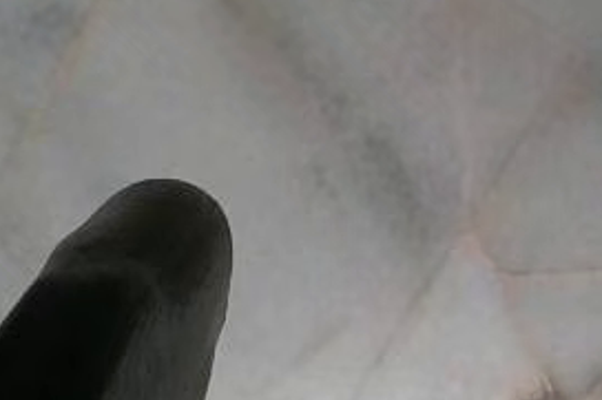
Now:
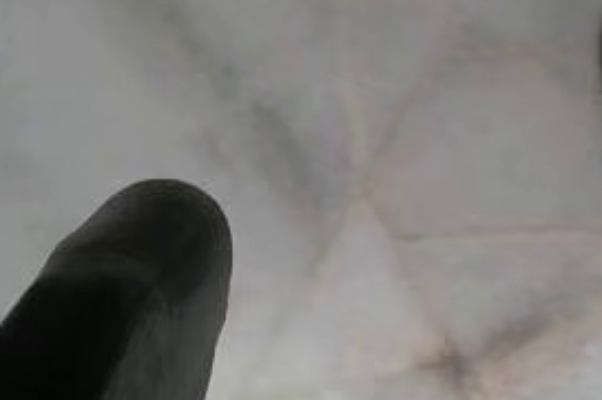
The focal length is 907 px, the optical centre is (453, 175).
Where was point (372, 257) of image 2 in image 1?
[477, 291]
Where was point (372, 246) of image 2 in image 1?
[478, 280]
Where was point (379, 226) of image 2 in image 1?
[486, 260]
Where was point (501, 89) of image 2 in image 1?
out of view
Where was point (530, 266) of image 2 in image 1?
out of view
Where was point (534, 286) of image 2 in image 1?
out of view
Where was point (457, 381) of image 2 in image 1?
out of view
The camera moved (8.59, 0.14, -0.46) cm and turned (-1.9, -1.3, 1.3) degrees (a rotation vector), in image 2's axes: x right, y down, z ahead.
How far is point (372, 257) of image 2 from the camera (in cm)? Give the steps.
Same point in image 1: (477, 291)
Lens distortion: small
Corrected for the turn = (477, 291) rotated by (1.9, 1.3, -1.3) degrees = (500, 260)
Parallax in x = 500 − 372 = 128 px
Pixels from centre = 500 − 453 = 47 px
Depth = (focal length × move right − pixels from centre × move ahead) ÷ parallax = (907 × 8.59 − 47 × (-0.46)) ÷ 128 = (7791.13 − (-21.62)) ÷ 128 = 7812.75 ÷ 128 = 61.0 cm
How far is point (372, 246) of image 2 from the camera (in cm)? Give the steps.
Same point in image 1: (478, 280)
Lens distortion: small
Corrected for the turn = (478, 280) rotated by (1.9, 1.3, -1.3) degrees = (501, 249)
Parallax in x = 501 − 372 = 129 px
Pixels from centre = 501 − 453 = 48 px
Depth = (focal length × move right − pixels from centre × move ahead) ÷ parallax = (907 × 8.59 − 48 × (-0.46)) ÷ 129 = (7791.13 − (-22.08)) ÷ 129 = 7813.21 ÷ 129 = 60.6 cm
